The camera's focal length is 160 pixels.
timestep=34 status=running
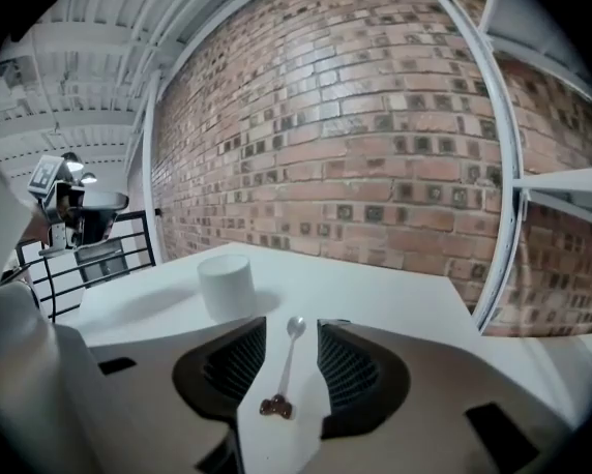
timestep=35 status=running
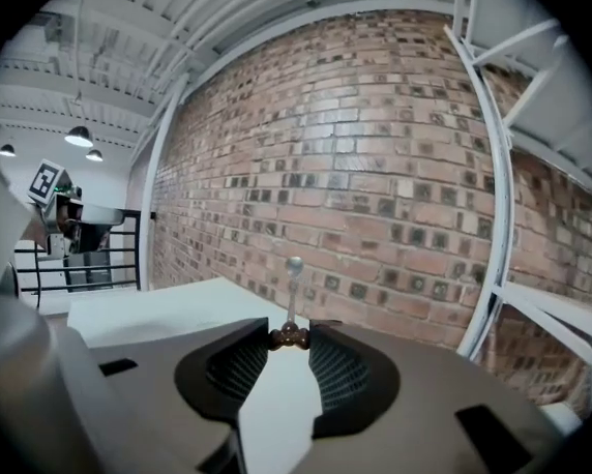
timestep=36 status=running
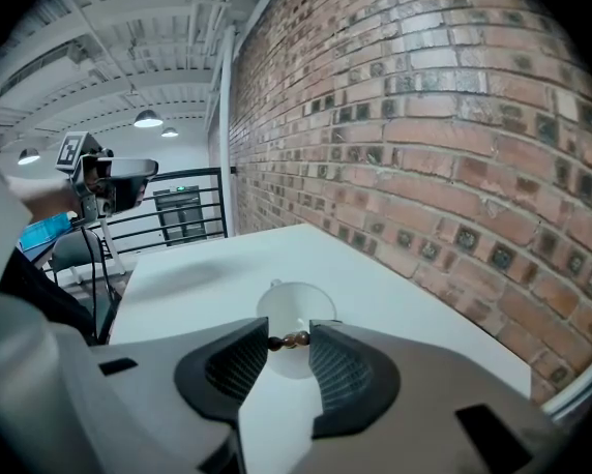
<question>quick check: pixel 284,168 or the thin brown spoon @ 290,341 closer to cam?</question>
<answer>The thin brown spoon @ 290,341</answer>
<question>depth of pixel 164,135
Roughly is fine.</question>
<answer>302 cm</answer>
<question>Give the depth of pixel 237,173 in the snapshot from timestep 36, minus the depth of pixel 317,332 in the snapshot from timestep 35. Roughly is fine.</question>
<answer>151 cm</answer>
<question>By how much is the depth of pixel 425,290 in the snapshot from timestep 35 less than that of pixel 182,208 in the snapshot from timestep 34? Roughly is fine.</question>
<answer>67 cm</answer>
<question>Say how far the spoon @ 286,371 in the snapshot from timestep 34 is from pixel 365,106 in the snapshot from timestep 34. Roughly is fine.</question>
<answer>58 cm</answer>
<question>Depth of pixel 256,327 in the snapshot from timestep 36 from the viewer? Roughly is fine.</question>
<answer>9 cm</answer>
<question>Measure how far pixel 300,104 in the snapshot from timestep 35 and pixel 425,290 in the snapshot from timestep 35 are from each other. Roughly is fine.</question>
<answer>78 cm</answer>
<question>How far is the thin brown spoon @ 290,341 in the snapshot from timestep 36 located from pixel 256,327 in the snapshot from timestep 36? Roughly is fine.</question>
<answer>3 cm</answer>
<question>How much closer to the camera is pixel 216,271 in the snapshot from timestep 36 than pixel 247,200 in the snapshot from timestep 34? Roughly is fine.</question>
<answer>29 cm</answer>
